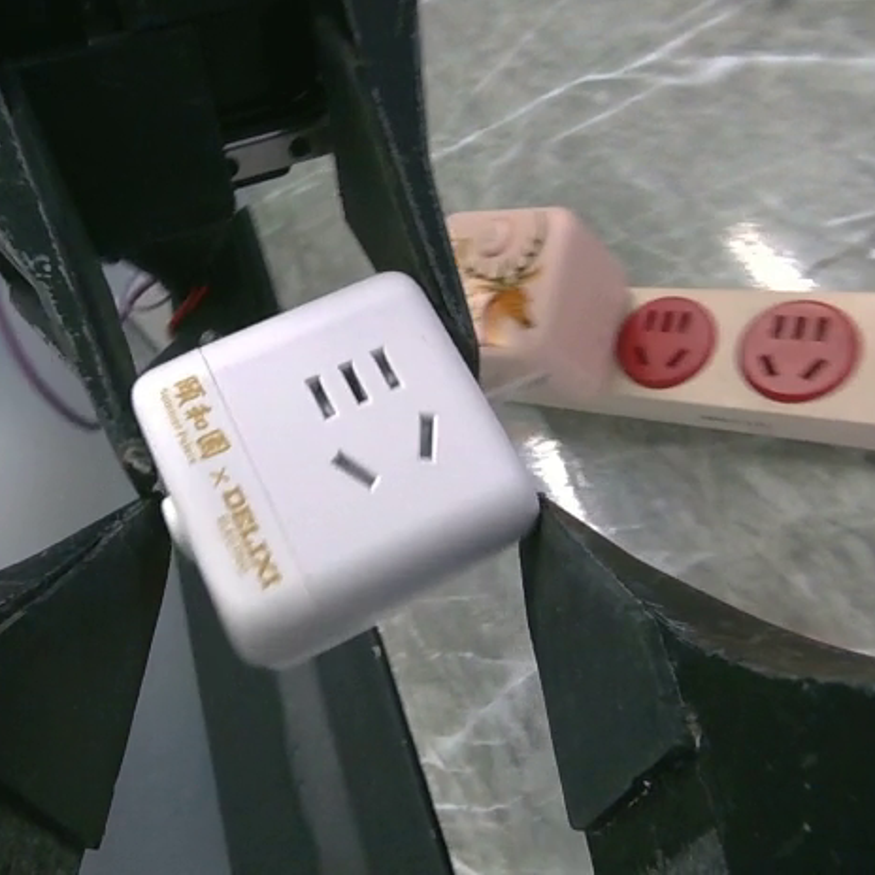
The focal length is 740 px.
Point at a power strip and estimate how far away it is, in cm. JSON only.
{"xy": [853, 370], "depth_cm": 23.7}
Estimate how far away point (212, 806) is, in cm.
37.4
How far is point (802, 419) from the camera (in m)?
0.24
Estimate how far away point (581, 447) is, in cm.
31.8
